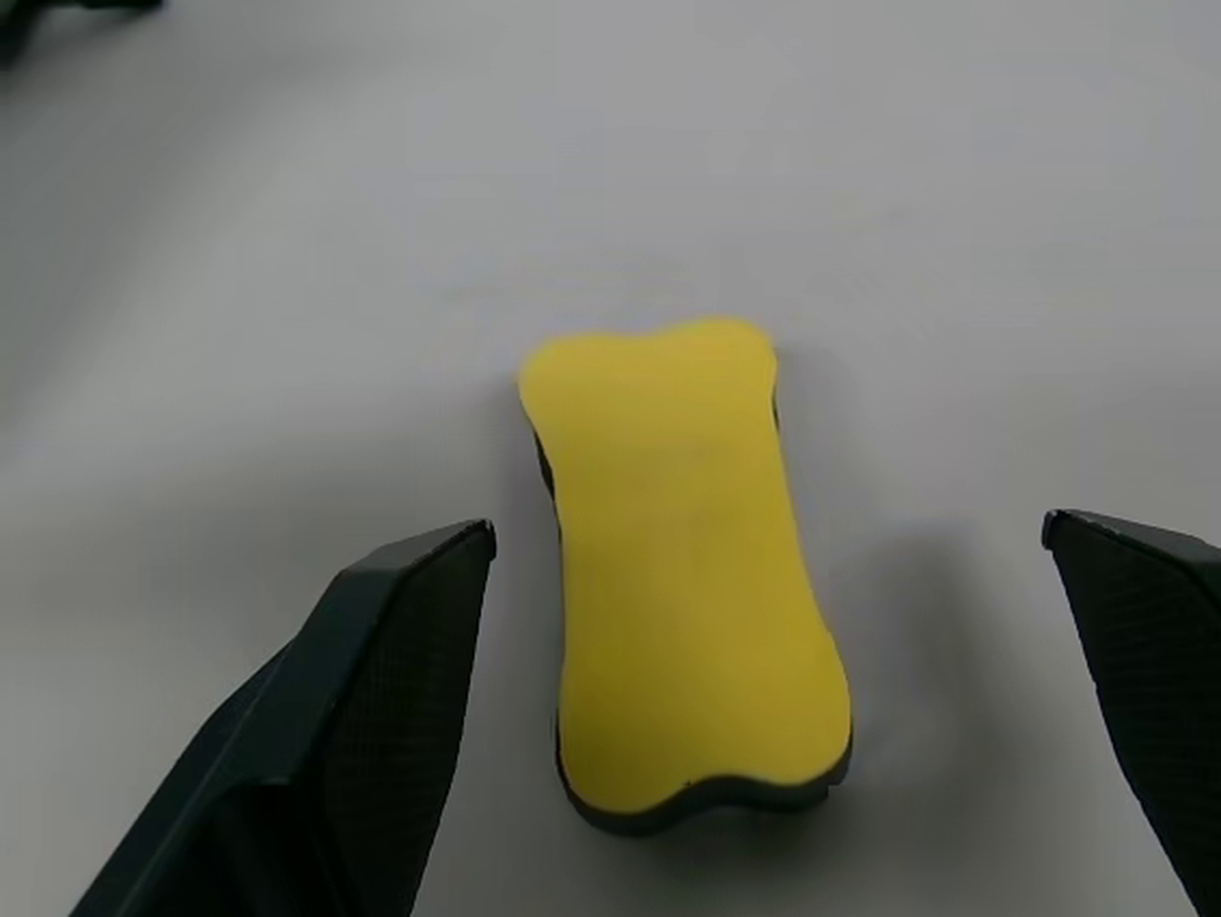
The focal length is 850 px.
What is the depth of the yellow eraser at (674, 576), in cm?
10.5
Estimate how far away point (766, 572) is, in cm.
10.4
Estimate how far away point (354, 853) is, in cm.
6.3
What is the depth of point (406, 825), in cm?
7.2
